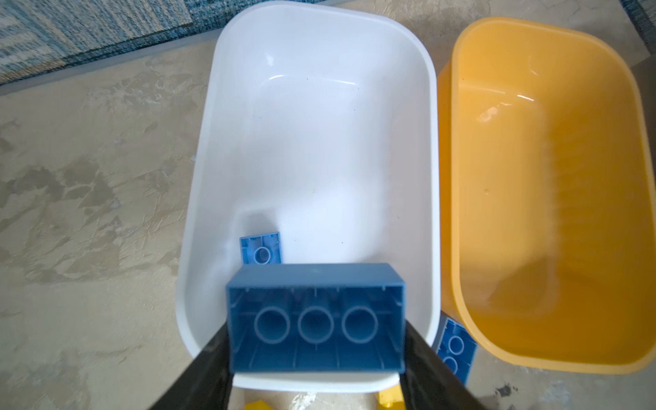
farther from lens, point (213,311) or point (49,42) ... Point (49,42).
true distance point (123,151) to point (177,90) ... 2.9 inches.
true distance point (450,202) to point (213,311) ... 7.0 inches.
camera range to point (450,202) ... 6.3 inches.
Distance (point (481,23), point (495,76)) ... 3.2 inches.
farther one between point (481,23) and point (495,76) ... Point (495,76).
